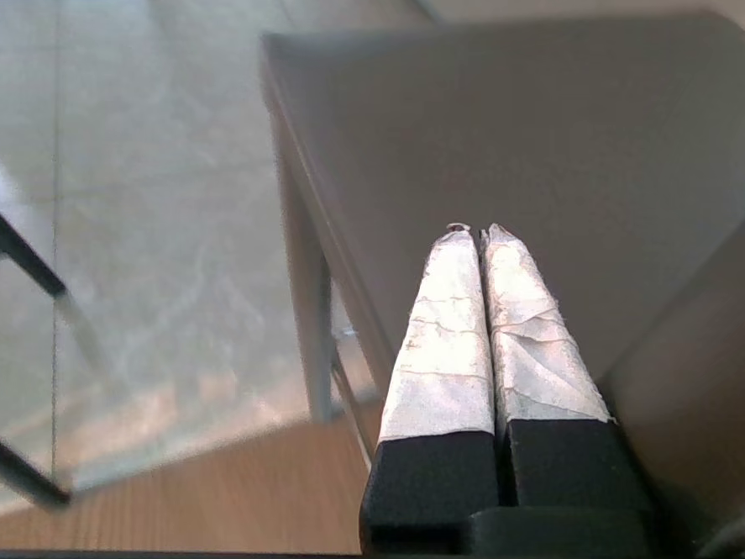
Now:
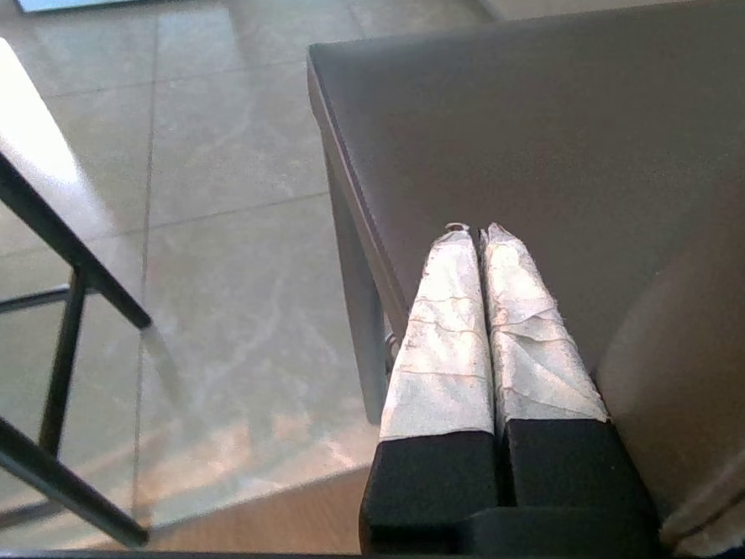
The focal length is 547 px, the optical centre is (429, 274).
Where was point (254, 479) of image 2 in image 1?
[180, 439]
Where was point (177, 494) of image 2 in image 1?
[100, 456]
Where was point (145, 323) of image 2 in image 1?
[59, 291]
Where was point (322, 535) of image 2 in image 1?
[253, 489]
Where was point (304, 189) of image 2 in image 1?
[227, 159]
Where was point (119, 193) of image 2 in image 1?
[25, 160]
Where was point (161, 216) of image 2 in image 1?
[73, 184]
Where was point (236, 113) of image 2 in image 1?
[153, 81]
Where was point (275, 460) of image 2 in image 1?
[202, 419]
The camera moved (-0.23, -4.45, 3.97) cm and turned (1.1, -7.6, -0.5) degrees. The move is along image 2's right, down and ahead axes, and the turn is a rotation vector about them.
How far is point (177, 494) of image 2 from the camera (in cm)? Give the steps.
Match in image 1: (100, 456)
Lens distortion: small
With the camera's turn undone = (100, 456) rotated by (-1.1, 7.6, 0.5) degrees = (189, 453)
Disparity in y = 453 - 494 = -41 px
Pixels from centre = 453 - 274 = 179 px
Depth = (focal length * move down - pixels from centre * move ahead) / disparity = (547 * (-4.45) - 179 * 3.97) / (-41) = (-2434.15 - 710.63) / (-41) = -3144.78 / (-41) = 76.7 cm
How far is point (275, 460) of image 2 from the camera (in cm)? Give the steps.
Match in image 1: (202, 419)
Lens distortion: small
With the camera's turn undone = (202, 419) rotated by (-1.1, 7.6, 0.5) degrees = (281, 422)
Disparity in y = 422 - 460 = -38 px
Pixels from centre = 422 - 274 = 148 px
Depth = (focal length * move down - pixels from centre * move ahead) / disparity = (547 * (-4.45) - 148 * 3.97) / (-38) = (-2434.15 - 587.56) / (-38) = -3021.71 / (-38) = 79.5 cm
